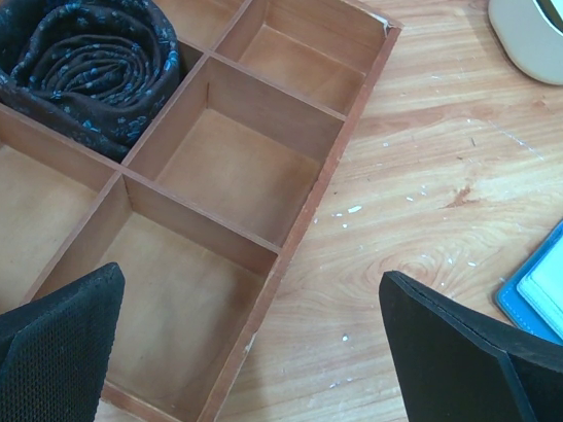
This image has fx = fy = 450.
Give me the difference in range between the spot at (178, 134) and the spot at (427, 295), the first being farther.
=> 13.4 centimeters
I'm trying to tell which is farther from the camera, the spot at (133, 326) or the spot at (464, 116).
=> the spot at (464, 116)
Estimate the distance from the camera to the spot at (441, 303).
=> 11.3 centimeters
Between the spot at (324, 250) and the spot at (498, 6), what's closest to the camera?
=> the spot at (324, 250)
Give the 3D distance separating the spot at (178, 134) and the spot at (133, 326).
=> 10.9 centimeters
